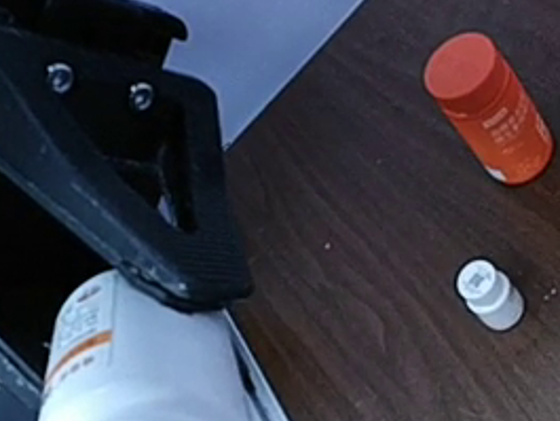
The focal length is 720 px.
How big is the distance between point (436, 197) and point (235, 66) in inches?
12.47

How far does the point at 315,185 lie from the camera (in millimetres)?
634

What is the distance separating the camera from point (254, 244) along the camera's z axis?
0.64 m

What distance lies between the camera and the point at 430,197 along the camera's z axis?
547mm

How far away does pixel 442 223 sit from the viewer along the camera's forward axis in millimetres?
526

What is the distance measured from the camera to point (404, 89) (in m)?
0.62

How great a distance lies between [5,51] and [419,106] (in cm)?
49.7

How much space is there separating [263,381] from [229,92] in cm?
35.3

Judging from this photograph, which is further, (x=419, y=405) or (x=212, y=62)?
(x=212, y=62)

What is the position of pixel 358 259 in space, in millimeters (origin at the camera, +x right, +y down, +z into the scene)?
(61, 38, 560)

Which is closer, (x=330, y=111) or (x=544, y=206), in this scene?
(x=544, y=206)

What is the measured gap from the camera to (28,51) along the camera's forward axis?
142 millimetres

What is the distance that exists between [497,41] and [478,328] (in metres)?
0.25

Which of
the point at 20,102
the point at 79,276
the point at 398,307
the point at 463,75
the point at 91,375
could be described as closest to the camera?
the point at 91,375

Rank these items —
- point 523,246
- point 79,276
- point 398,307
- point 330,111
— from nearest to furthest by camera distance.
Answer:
point 79,276, point 523,246, point 398,307, point 330,111

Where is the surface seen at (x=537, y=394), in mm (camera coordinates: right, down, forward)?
(160, 113, 416)

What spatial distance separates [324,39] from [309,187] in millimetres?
237

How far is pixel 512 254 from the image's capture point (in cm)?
47.6

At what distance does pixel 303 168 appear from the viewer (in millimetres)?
653

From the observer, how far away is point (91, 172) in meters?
0.13

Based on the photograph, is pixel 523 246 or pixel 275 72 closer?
pixel 523 246

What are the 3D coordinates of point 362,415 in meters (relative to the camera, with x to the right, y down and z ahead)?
(0.060, 0.141, 0.484)

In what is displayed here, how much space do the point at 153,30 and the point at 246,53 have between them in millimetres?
596
